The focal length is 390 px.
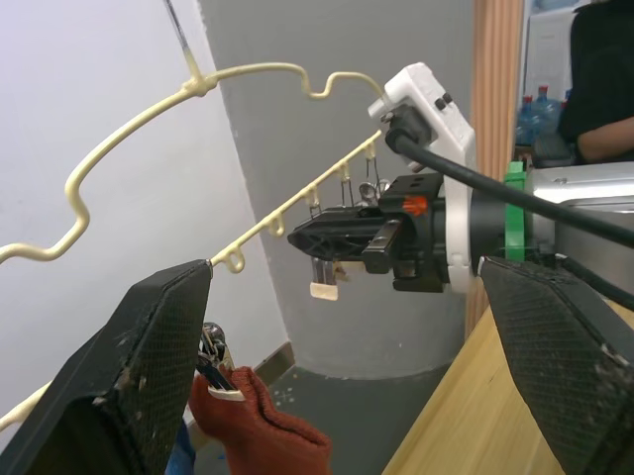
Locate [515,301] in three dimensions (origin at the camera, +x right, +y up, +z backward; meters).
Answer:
(0.046, -0.015, -0.088)

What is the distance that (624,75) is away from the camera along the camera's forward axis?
86.4 cm

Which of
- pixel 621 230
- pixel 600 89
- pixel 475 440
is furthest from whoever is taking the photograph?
pixel 600 89

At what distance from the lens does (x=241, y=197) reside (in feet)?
3.49

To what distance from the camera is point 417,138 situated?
0.550 feet

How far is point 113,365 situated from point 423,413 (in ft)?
1.20

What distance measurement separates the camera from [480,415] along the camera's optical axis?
1.166 feet

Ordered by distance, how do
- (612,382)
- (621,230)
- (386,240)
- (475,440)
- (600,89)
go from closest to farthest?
(612,382) < (621,230) < (386,240) < (475,440) < (600,89)

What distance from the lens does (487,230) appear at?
183mm

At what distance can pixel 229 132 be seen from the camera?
3.288 ft

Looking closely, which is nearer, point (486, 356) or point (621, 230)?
point (621, 230)

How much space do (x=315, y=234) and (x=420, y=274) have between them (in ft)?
0.21

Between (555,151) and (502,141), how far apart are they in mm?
478

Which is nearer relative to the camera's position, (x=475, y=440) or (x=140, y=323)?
(x=140, y=323)

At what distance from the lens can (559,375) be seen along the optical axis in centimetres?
7.0

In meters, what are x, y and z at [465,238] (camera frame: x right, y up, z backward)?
(0.073, -0.003, -0.187)

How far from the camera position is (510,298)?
0.09 metres

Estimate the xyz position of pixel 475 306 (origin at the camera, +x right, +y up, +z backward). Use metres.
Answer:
(0.230, -0.103, -0.549)

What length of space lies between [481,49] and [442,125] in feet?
1.01

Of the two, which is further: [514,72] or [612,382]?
[514,72]

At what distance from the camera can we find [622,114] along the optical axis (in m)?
0.88

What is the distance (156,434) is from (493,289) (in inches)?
3.31
